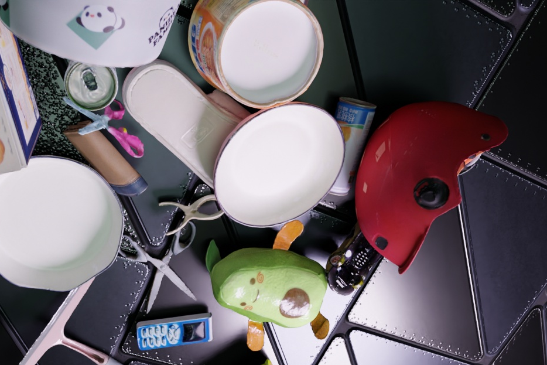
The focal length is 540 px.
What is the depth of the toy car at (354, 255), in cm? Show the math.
Opposite edges: (369, 243), (331, 289)
Actual span across the line of sight ≈ 9.4 cm
Span in the image = √((369 − 331)² + (289 − 243)²) = 60 px
Depth = focal length × actual span ÷ span in the image = 540 × 9.4 ÷ 60 = 84.6 cm
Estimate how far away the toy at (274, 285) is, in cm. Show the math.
Opposite edges: (293, 220), (322, 339)
Actual span across the line of sight ≈ 19.2 cm
Span in the image = √((322 − 293)² + (339 − 220)²) = 122 px
Depth = focal length × actual span ÷ span in the image = 540 × 19.2 ÷ 122 = 85.0 cm
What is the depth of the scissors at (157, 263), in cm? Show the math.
Opposite edges: (193, 223), (146, 313)
Actual span across the line of sight ≈ 15.7 cm
Span in the image = √((193 − 146)² + (313 − 223)²) = 102 px
Depth = focal length × actual span ÷ span in the image = 540 × 15.7 ÷ 102 = 83.1 cm
